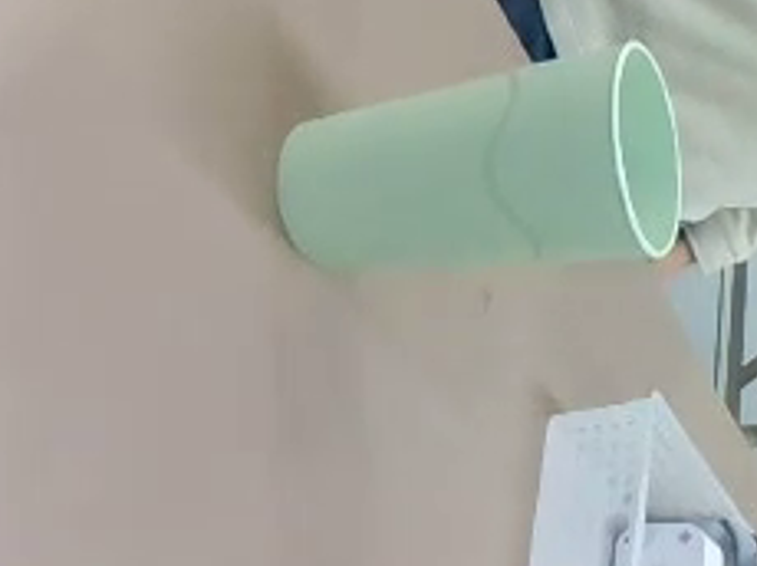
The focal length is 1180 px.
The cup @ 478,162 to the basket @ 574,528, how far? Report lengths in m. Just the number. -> 0.324
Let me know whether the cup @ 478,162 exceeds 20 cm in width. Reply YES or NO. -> NO
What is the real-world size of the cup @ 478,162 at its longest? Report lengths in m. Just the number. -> 0.174
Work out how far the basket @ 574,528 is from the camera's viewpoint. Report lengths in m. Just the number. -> 0.721
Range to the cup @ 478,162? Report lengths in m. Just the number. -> 0.456
